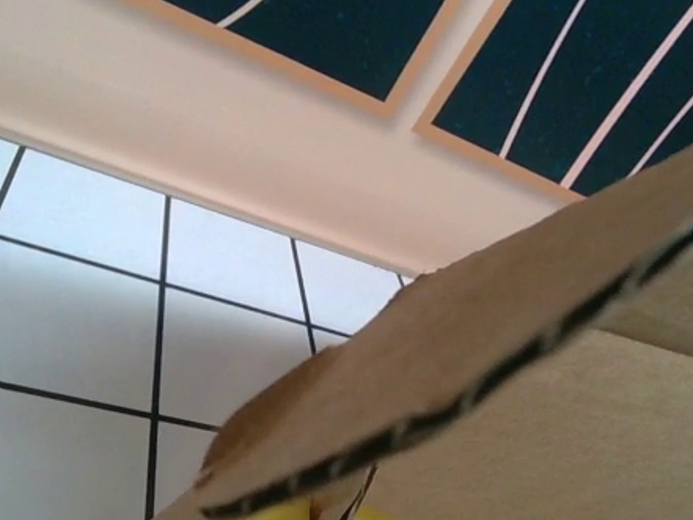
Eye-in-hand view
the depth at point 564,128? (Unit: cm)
Point 564,128 is at a depth of 52.2 cm.
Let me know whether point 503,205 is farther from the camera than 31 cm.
Yes.
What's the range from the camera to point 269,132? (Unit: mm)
Looking through the camera, point 269,132 is about 472 mm away.
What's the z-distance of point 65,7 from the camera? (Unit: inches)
The estimated depth of point 65,7 from the camera is 15.5 in.
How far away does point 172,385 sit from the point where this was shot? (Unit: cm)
The range from the camera to point 172,385 is 31.0 cm.
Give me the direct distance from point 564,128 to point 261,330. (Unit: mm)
Measured point to point, point 564,128 and point 261,330 are 307 mm apart.
